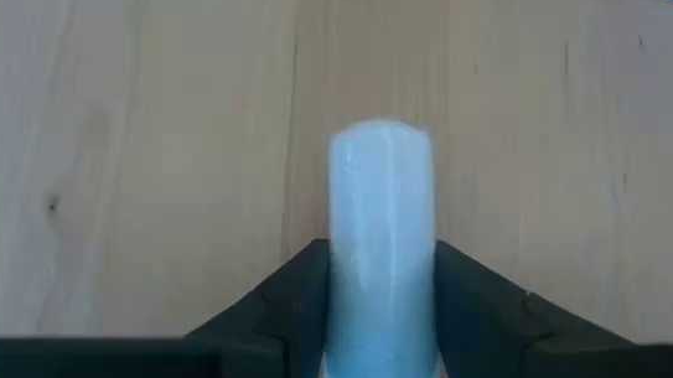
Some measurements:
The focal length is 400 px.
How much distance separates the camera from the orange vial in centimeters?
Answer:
Not in the image
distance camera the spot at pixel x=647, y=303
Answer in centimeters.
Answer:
Roughly 10.3 cm
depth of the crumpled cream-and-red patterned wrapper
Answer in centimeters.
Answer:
Not in this picture
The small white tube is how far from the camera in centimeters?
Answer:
Roughly 9.6 cm
